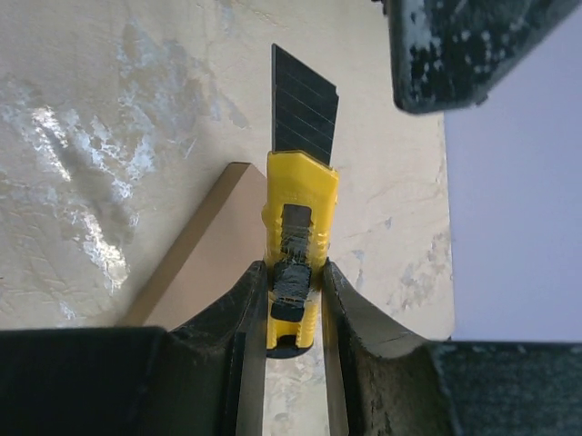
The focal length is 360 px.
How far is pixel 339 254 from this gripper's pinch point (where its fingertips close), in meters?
0.297

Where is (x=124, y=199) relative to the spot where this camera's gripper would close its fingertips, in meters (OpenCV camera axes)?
(-0.126, -0.036, 0.111)

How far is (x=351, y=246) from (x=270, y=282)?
0.325 metres

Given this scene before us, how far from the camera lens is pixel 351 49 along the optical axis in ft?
1.300

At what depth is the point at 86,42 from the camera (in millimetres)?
229

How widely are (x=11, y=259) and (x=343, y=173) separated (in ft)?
1.040

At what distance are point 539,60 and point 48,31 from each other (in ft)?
1.711

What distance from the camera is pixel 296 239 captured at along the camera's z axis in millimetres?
127

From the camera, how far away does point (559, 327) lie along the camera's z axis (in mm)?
583

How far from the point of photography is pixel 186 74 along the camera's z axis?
27.6 centimetres

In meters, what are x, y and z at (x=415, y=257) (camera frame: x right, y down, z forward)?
(0.187, 0.054, 0.574)

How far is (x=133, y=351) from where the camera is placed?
34 millimetres

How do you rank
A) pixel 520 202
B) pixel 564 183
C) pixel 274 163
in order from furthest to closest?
pixel 520 202
pixel 564 183
pixel 274 163

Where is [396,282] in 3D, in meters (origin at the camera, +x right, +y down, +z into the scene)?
(0.149, 0.089, 0.545)

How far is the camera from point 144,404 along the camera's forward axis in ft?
0.120

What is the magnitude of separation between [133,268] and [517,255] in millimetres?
575

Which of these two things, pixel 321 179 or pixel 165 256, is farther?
pixel 165 256

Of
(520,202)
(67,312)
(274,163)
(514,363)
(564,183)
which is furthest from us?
(520,202)

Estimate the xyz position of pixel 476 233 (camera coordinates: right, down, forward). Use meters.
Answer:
(0.309, 0.018, 0.615)

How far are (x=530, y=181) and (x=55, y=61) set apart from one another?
57.5 centimetres

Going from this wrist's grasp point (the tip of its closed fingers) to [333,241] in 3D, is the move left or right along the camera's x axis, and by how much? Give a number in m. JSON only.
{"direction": "right", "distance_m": 0.043}

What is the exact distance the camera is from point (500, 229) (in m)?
0.581

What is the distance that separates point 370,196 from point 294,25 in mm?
221

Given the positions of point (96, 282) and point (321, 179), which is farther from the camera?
point (96, 282)

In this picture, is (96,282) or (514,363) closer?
(514,363)

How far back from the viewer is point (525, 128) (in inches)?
19.39

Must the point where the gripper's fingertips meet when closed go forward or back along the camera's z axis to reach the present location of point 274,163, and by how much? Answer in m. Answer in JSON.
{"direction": "back", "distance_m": 0.041}
